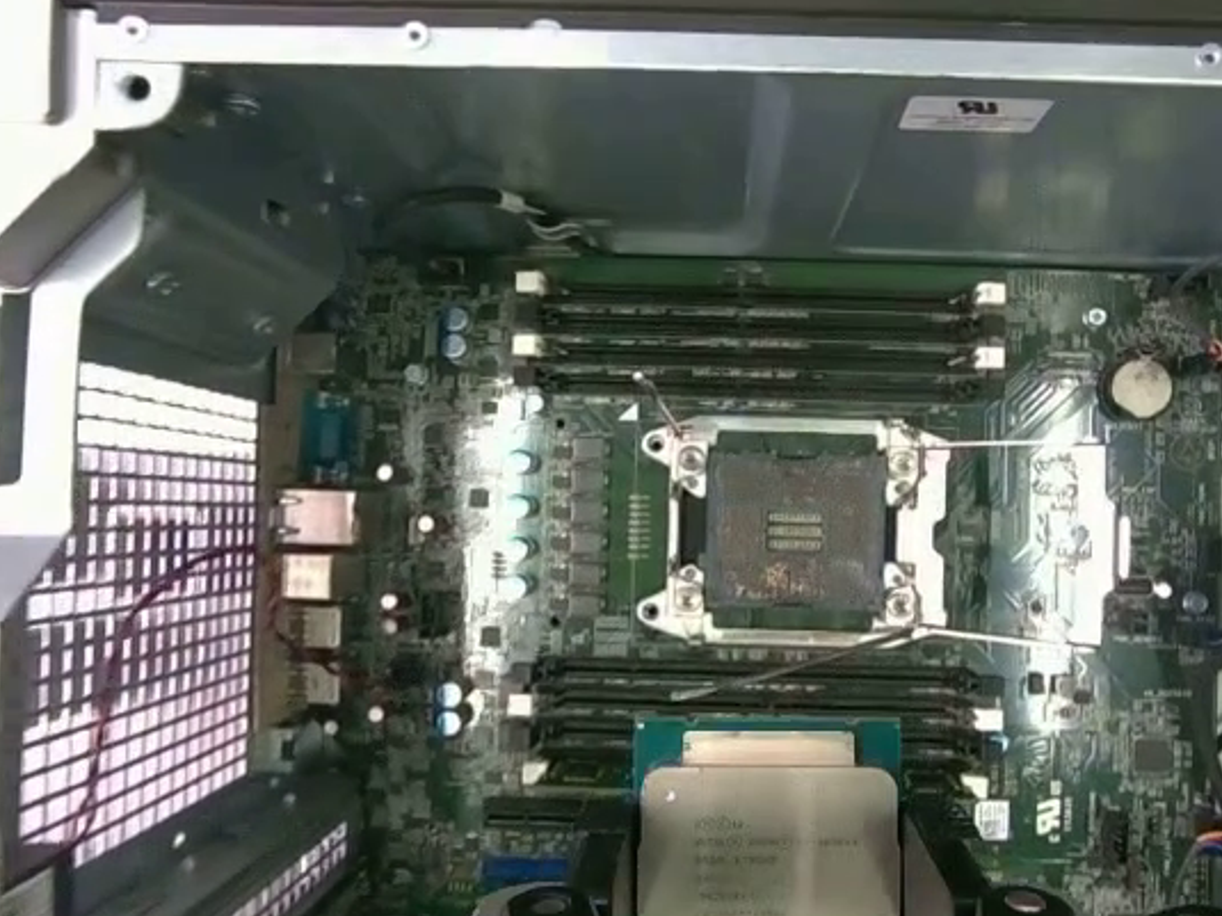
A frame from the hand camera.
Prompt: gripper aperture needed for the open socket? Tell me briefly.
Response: 8.7 cm wide.

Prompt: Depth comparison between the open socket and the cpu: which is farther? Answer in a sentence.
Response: The open socket, it's more distant.

